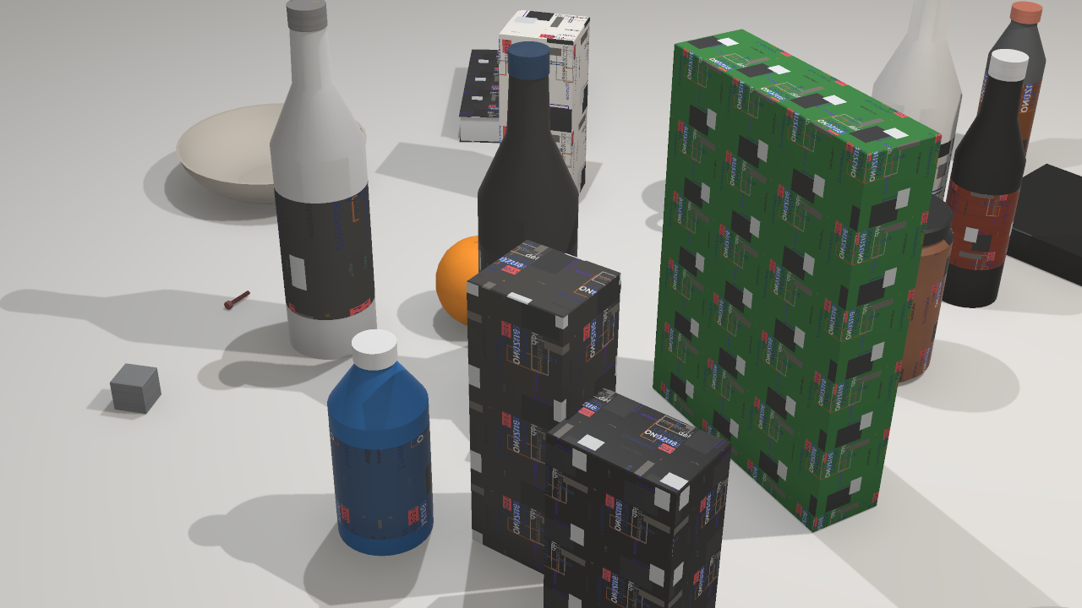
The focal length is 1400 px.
Find the distance between the block near [135, 388] and the camera.
[A] 44 inches [B] 25 inches [C] 8 inches [D] 14 inches
A
the point at [445, 308] or the point at [631, 478] nearer to camera
[A] the point at [445, 308] [B] the point at [631, 478]
B
Which is farther from the spot the photo was taken from, the bottle near [321, 199] or the box near [789, 268]?
[A] the box [B] the bottle
B
So how far away from us is the point at [1003, 287] in this picture?
[A] 9 inches [B] 16 inches [C] 28 inches [D] 51 inches
D
How far into the scene is the point at [907, 399], counting from the camera?
[A] 68 inches [B] 153 inches [C] 45 inches [D] 102 inches
C
